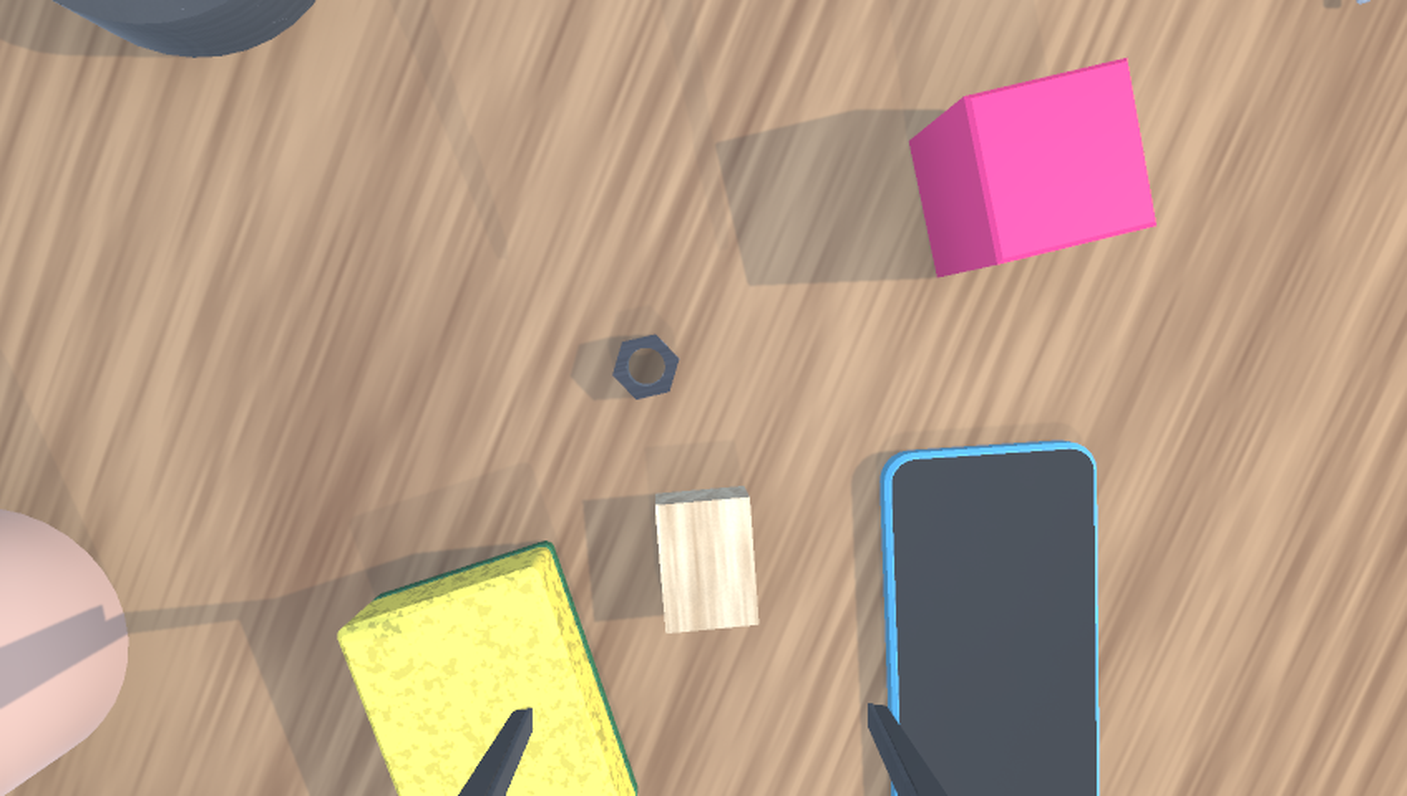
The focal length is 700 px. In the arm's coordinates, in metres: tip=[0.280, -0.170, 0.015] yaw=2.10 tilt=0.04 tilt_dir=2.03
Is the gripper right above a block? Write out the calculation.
Block: pixel (707, 559)
Spot straight below the gripper: (687, 567)
Gap right in the picture ≈ 0.007 m
Gap up in the picture ≈ 0.002 m
Picture right, in the arm's axes = (cos(yaw), sin(yaw)) = (cos(2.10), sin(2.10)) = (-0.505, 0.863)
Picture up, in the arm's axes = (-sin(yaw), cos(yaw)) = (-0.863, -0.505)
Move = gap right × picture right + gap up × picture up = 0.007 × (-0.505, 0.863) + 0.002 × (-0.863, -0.505) = (-0.005, 0.005) m
Goal = tip + move = (0.280, -0.170) + (-0.005, 0.005) = (0.275, -0.165) m
Distance to move = √((-0.005)² + 0.005²) = 0.007 m
Lined up (within 0.02 m)? 0.007 < 0.02, so yes
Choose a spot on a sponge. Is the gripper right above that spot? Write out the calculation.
Sponge: pixel (481, 669)
Spot straight below the gripper: (687, 567)
Gap right in the picture ≈ -0.063 m
Gap up in the picture ≈ -0.026 m
Picture right, in the arm's axes = (cos(yaw), sin(yaw)) = (cos(2.10), sin(2.10)) = (-0.505, 0.863)
Picture up, in the arm's axes = (-sin(yaw), cos(yaw)) = (-0.863, -0.505)
Move = gap right × picture right + gap up × picture up = -0.063 × (-0.505, 0.863) + (-0.026) × (-0.863, -0.505) = (0.054, -0.041) m
Goal = tip + move = (0.280, -0.170) + (0.054, -0.041) = (0.334, -0.211) m
Distance to move = √(0.054² + (-0.041)²) = 0.068 m
Lined up (within 0.02 m)? 0.068 ≥ 0.02, so no
